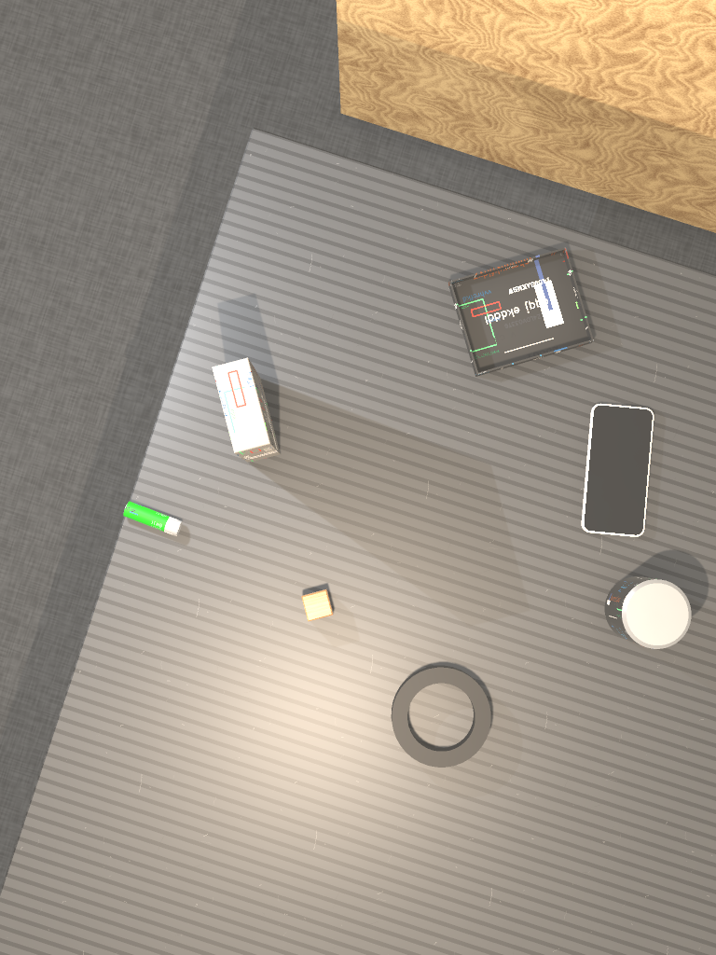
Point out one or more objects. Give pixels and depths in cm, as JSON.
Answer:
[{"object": "box", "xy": [245, 410], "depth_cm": 138.6}, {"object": "battery", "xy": [152, 519], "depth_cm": 154.1}]

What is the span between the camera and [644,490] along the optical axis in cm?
155.2

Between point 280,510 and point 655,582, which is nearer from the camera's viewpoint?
point 655,582

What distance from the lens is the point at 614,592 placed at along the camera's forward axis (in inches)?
59.80

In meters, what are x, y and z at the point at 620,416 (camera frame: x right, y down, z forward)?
(0.300, -0.070, 1.556)

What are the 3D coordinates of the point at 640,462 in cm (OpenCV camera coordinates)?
(32.2, -1.8, 155.3)

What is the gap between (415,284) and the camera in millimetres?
1571

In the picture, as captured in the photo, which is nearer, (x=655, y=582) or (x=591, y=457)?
(x=655, y=582)

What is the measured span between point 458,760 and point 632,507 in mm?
347

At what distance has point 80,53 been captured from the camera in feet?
8.327

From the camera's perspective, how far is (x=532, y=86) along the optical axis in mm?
2088

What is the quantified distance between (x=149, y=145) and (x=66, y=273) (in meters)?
0.285

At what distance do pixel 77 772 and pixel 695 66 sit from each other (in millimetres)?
1208

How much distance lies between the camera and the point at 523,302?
156.7 cm

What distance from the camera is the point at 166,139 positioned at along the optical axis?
2531 mm

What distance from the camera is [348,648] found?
1552 mm

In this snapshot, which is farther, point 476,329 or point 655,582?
point 476,329

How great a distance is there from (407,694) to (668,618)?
0.301 meters
